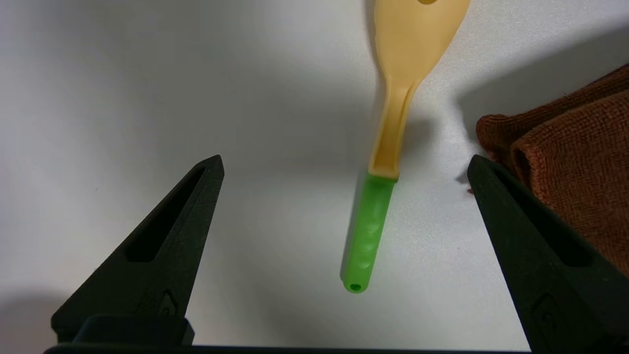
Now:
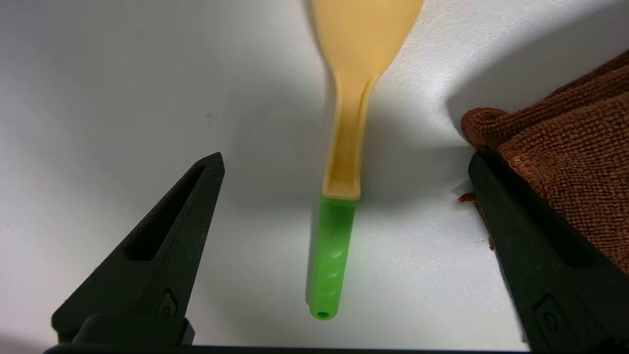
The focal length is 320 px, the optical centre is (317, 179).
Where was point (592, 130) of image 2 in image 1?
[586, 124]
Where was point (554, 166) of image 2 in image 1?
[553, 153]
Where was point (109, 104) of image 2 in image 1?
[200, 93]
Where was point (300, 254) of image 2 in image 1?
[339, 228]
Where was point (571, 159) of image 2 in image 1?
[569, 149]
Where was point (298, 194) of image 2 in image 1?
[343, 174]
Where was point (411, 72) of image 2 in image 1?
[442, 79]
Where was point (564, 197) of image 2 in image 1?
[561, 178]
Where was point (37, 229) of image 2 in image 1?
[119, 195]
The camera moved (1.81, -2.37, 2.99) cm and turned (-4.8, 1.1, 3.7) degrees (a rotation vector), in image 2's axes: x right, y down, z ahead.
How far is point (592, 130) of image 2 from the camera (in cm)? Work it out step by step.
Match in image 1: (586, 124)
Lens distortion: small
Without the rotation = (586, 124) rotated by (4.8, -1.1, -3.7) degrees = (576, 80)
Shift in y = 80 - 130 = -50 px
Pixels from centre = 80 - 179 = -99 px
Depth = (focal length × move down - pixels from centre × move ahead) / shift = (320 × (-2.37) - (-99) × 2.99) / (-50) = (-758.4 - (-296.01)) / (-50) = -462.39 / (-50) = 9.2 cm
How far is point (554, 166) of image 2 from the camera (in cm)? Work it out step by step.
Match in image 1: (553, 153)
Lens distortion: small
Without the rotation = (553, 153) rotated by (4.8, -1.1, -3.7) degrees = (543, 111)
Shift in y = 111 - 166 = -55 px
Pixels from centre = 111 - 179 = -68 px
Depth = (focal length × move down - pixels from centre × move ahead) / shift = (320 × (-2.37) - (-68) × 2.99) / (-55) = (-758.4 - (-203.32)) / (-55) = -555.08 / (-55) = 10.1 cm
